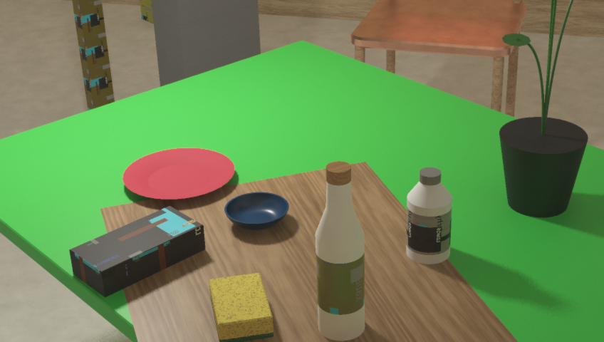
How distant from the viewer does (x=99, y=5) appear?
122.32 inches

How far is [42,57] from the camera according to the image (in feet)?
13.10

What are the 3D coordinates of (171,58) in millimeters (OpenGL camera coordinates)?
(-383, 331, -2932)

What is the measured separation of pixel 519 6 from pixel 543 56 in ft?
3.10

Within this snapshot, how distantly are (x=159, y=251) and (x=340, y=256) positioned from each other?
319 mm

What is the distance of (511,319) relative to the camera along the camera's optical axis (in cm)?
129.1

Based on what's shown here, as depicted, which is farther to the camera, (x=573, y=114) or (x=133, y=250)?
(x=573, y=114)

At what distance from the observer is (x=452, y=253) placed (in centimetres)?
143.7

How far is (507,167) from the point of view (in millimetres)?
1508

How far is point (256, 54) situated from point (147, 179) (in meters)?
1.45

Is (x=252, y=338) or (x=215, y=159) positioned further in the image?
(x=215, y=159)

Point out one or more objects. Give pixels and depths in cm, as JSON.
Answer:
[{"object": "bowl", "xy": [256, 210], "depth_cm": 155.7}]

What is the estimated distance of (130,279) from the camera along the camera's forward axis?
1.39 metres

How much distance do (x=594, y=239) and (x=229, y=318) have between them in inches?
22.02

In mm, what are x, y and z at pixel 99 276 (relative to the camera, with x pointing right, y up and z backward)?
(-274, -142, -1355)

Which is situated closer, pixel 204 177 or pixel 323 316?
pixel 323 316

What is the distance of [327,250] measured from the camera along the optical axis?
1206mm

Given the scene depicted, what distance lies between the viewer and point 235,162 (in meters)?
1.72
